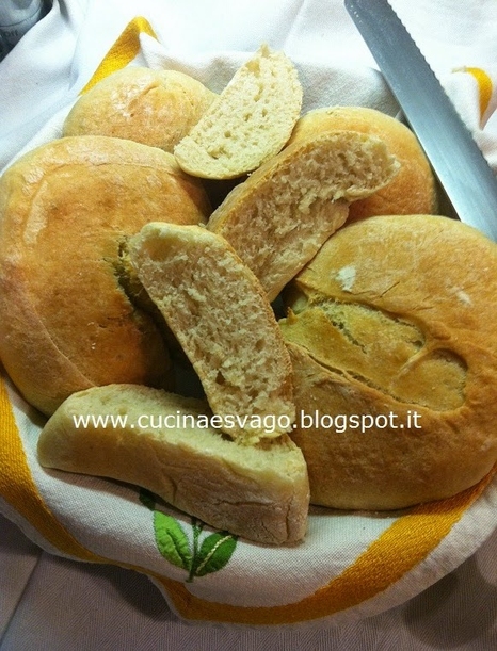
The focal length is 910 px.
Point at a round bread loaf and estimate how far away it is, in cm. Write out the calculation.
Pixel: (141, 107)
Endpoints: (67, 115), (215, 96)
Size in the image = √((215 − 67)² + (115 − 96)²) = 149 px
Physical size ≈ 8.5 cm
Depth = focal length × physical size ÷ size in the image = 910 × 8.5 ÷ 149 = 51.9 cm
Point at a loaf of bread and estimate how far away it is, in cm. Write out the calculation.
Pixel: (182, 459)
Endpoints: (57, 412), (306, 506)
Size in the image = √((306 − 57)² + (506 − 412)²) = 266 px
Physical size ≈ 12.7 cm
Depth = focal length × physical size ÷ size in the image = 910 × 12.7 ÷ 266 = 43.4 cm
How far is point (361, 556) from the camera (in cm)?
42.8
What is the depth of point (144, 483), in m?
0.439
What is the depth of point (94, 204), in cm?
46.5
